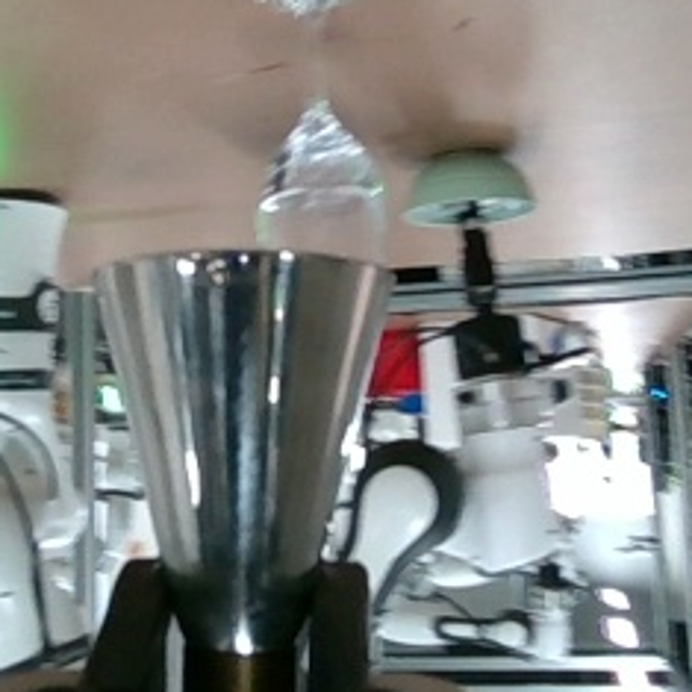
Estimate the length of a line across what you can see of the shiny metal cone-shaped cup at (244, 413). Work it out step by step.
Actual size ≈ 5.0 cm
Endpoints: (244, 251), (244, 652)
Size in the image = 652 - 251 = 401 px
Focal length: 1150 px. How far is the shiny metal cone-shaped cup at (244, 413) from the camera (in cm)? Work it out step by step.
Distance from the camera = focal length · actual size / size in the image = 1150 · 5.0 / 401 = 14.3 cm
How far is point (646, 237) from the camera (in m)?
1.72
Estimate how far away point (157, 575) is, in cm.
15.3
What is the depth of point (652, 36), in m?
0.83
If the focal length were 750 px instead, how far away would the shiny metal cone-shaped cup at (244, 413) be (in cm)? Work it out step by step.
Distance from the camera = focal length · actual size / size in the image = 750 · 5.0 / 401 = 9.4 cm
